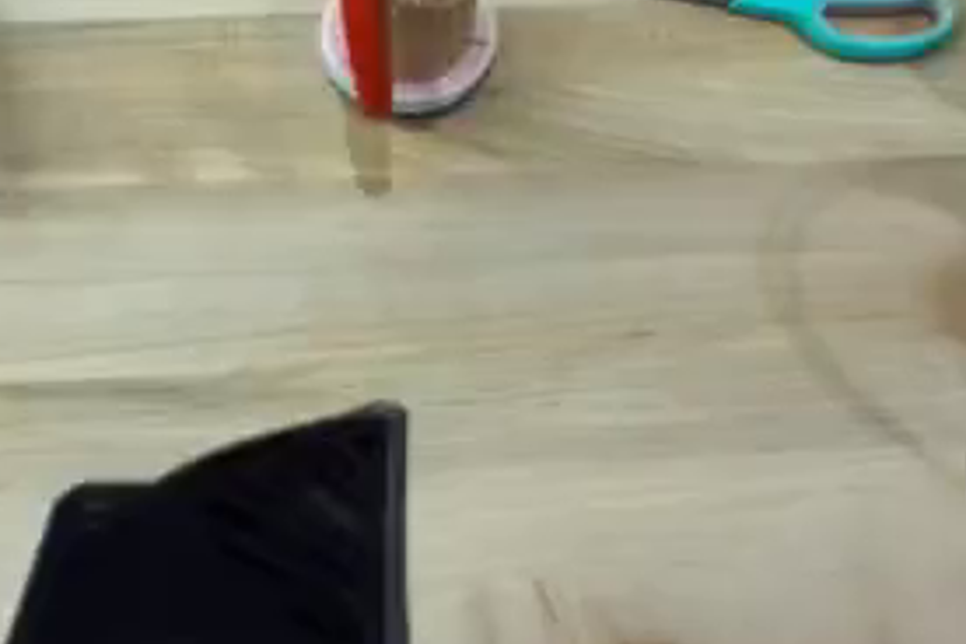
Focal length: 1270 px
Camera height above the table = 0.49 meters
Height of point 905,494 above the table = 0.00 meters
